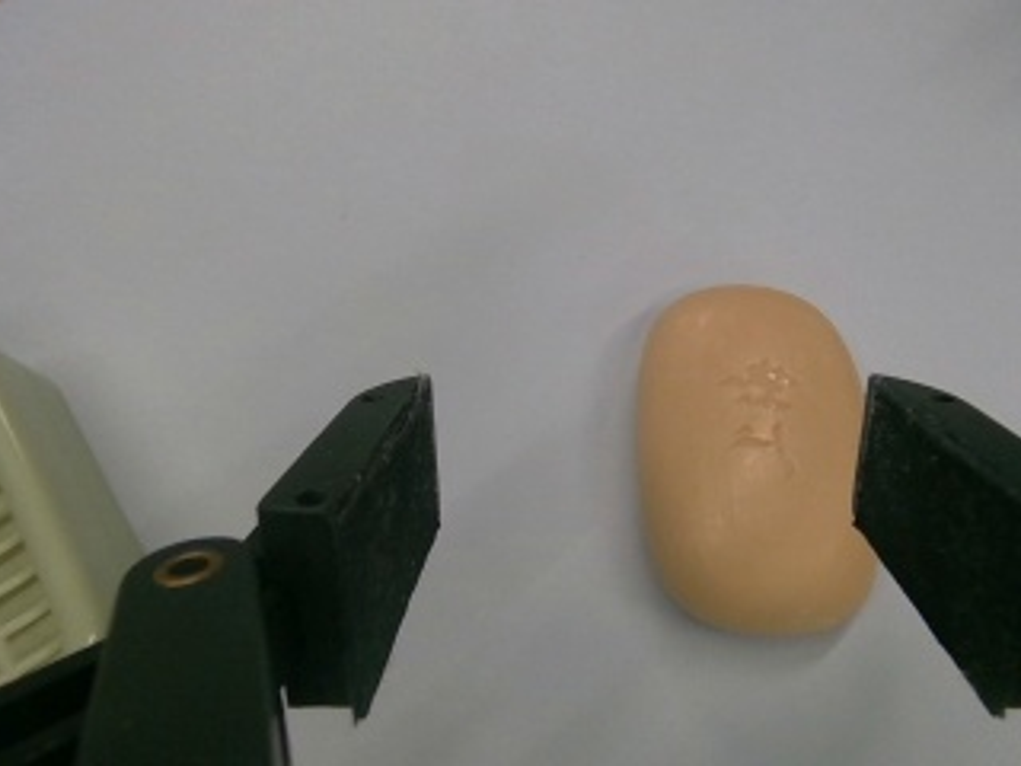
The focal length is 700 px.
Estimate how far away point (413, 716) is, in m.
0.153
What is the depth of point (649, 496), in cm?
16.4
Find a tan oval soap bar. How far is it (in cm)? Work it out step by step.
Position in the image: (751, 384)
Endpoints: (739, 290), (765, 633)
Size in pixels = √((765 - 739)² + (633 - 290)²) = 344 px
Physical size ≈ 8.7 cm
Distance from the camera = focal length × physical size / size in pixels = 700 × 8.7 / 344 = 17.7 cm
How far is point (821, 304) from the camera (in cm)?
21.0
